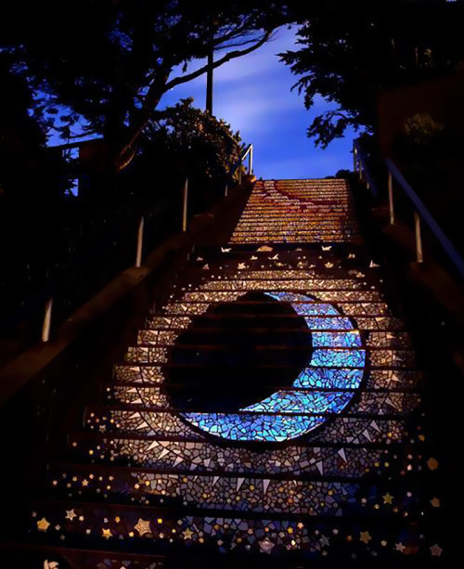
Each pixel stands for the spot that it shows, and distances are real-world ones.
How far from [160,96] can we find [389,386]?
892 centimetres

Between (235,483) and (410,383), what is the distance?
148 cm

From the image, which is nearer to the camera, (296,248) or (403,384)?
(403,384)

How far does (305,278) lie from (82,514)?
10.1 ft

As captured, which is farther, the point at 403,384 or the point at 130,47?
the point at 130,47

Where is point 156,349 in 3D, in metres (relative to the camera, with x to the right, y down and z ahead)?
(-0.65, 0.56, 4.08)

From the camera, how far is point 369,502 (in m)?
2.79

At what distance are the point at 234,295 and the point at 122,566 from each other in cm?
269

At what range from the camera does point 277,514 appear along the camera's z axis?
273 centimetres

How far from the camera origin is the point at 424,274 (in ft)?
12.8

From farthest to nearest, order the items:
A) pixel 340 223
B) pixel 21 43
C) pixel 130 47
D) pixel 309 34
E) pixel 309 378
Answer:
pixel 309 34 > pixel 130 47 > pixel 21 43 > pixel 340 223 > pixel 309 378

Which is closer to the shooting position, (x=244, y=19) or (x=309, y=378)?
(x=309, y=378)

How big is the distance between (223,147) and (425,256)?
8.31 metres

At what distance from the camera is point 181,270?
211 inches

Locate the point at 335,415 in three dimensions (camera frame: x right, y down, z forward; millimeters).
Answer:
(728, 921, 3314)

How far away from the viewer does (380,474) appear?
9.54ft

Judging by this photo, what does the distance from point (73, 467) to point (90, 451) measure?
0.17 m

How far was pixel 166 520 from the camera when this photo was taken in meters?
2.76

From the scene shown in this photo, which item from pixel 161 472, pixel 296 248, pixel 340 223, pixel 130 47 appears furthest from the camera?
pixel 130 47

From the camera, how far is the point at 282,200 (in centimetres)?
921

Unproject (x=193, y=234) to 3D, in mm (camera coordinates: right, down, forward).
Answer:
(-491, -639, 6008)

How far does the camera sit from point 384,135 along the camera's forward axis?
9.29 meters

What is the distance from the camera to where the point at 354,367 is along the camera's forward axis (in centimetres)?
367
